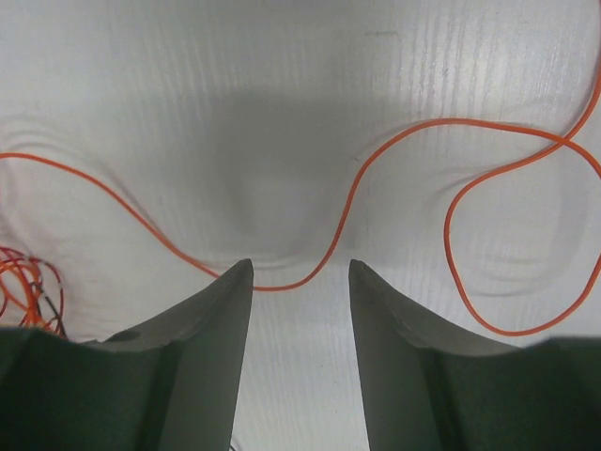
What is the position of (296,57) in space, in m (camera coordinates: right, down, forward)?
(-0.003, -0.061, 0.131)

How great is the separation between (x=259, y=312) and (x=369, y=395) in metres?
0.086

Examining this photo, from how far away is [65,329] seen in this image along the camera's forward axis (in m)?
0.198

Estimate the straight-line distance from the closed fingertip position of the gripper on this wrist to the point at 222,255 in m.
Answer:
0.042

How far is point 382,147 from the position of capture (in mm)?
141

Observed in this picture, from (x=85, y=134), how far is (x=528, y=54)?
171 millimetres

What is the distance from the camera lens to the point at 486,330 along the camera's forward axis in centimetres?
17.2

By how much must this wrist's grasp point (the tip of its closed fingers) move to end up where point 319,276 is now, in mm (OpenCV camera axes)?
(8, 5, 19)

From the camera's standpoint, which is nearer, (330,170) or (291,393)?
(330,170)

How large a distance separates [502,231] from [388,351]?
0.321 feet

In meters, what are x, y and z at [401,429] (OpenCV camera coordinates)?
(0.020, 0.041, 0.074)

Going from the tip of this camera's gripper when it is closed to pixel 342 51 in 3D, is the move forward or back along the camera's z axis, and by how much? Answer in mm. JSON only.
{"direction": "back", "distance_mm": 21}

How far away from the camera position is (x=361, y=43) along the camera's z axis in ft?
0.417

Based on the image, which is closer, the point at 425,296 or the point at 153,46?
the point at 153,46

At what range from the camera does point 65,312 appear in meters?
0.193

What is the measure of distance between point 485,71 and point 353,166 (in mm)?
56

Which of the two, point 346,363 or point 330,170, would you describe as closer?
point 330,170

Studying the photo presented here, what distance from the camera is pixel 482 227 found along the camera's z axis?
0.496 ft

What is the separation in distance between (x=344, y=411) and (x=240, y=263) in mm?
121

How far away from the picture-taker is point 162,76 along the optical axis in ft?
0.454

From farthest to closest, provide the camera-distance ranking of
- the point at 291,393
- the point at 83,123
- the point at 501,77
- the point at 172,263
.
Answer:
the point at 291,393 → the point at 172,263 → the point at 83,123 → the point at 501,77

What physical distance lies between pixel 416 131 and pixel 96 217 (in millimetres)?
145

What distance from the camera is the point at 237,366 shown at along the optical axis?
115 mm

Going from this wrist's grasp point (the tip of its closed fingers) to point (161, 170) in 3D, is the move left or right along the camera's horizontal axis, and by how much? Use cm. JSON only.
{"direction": "left", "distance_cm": 6.0}

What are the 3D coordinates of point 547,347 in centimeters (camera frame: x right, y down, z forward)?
(2.3, 1.1, 3.4)

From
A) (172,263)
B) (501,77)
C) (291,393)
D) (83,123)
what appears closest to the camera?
(501,77)

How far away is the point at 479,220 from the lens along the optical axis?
150 millimetres
